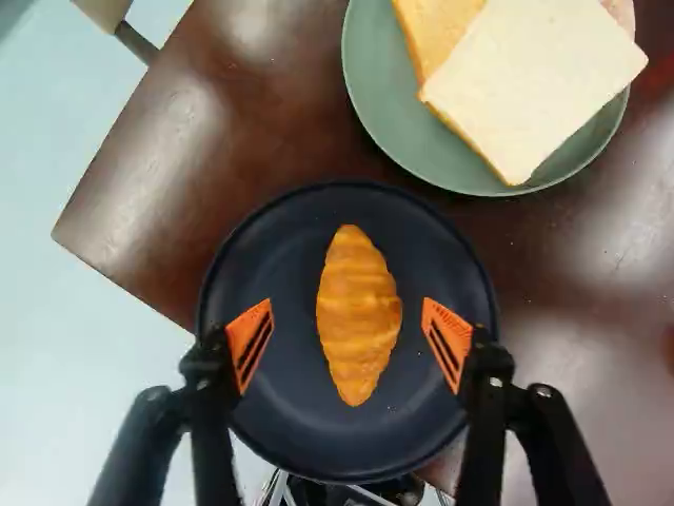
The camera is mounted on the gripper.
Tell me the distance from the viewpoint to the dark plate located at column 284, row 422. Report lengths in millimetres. 222
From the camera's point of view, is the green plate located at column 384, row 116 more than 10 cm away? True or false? true
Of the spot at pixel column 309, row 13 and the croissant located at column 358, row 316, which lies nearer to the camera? croissant located at column 358, row 316
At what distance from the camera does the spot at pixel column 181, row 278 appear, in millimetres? 234
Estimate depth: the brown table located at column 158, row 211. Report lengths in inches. 9.2
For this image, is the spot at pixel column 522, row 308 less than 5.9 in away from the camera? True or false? false
